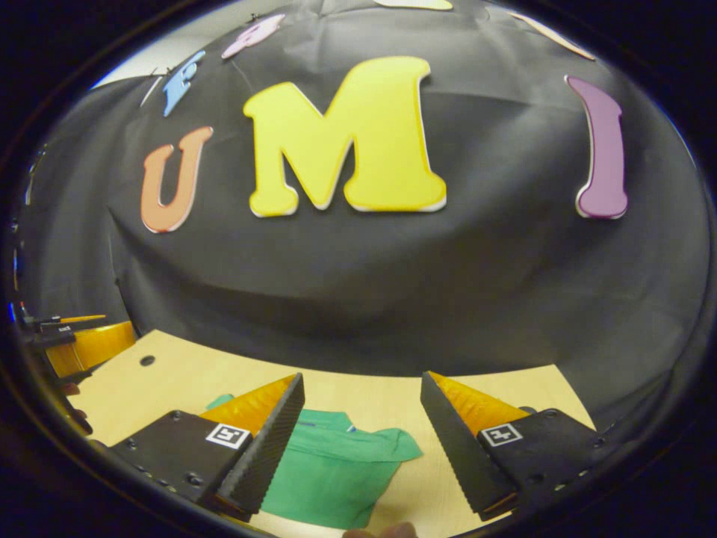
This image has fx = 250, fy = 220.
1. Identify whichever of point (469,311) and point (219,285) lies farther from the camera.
Point (219,285).
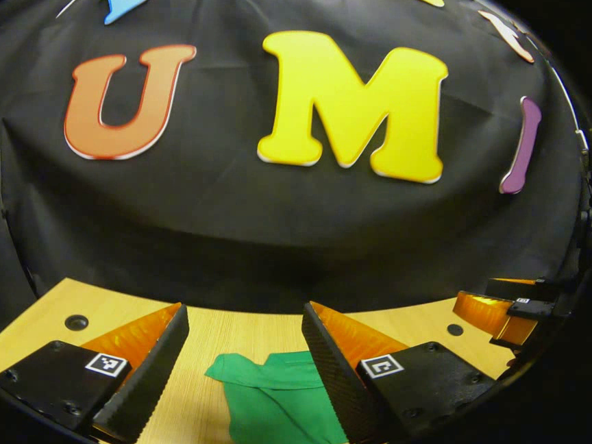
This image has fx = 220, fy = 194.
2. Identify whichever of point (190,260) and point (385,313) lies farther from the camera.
Point (385,313).
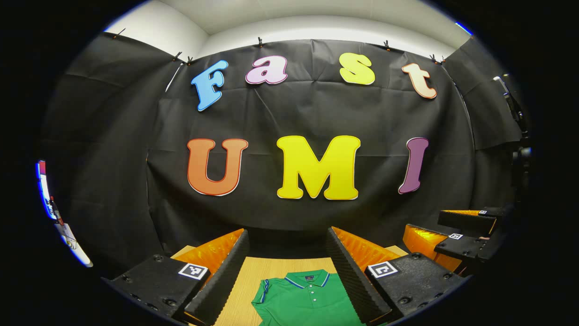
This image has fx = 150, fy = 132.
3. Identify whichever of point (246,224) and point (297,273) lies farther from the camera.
Point (246,224).
